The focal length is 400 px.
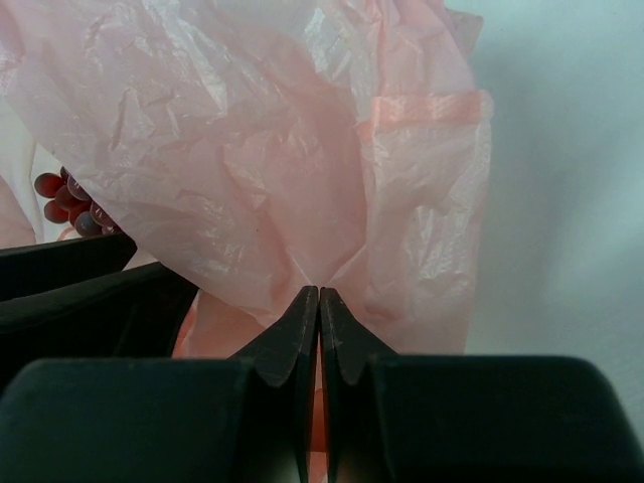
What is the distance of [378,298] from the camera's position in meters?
0.124

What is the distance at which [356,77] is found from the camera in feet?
0.419

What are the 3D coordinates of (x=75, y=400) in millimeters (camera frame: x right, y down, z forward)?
(-19, 13, 31)

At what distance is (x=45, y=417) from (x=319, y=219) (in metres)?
0.122

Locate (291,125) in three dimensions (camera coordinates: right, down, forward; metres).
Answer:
(-0.010, -0.043, 0.148)

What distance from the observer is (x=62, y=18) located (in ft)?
0.448

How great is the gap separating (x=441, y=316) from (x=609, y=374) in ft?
0.292

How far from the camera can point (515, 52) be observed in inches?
6.94

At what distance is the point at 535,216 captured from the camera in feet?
0.554

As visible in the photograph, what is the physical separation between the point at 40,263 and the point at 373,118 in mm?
148

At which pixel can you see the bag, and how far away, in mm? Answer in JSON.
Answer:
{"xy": [253, 151], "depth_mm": 147}

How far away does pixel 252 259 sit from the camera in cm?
14.6

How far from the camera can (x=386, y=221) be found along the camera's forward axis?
0.380 feet

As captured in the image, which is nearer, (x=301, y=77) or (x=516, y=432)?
(x=516, y=432)

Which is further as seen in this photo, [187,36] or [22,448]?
[187,36]

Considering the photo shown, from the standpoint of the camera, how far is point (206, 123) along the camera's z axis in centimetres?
14.4
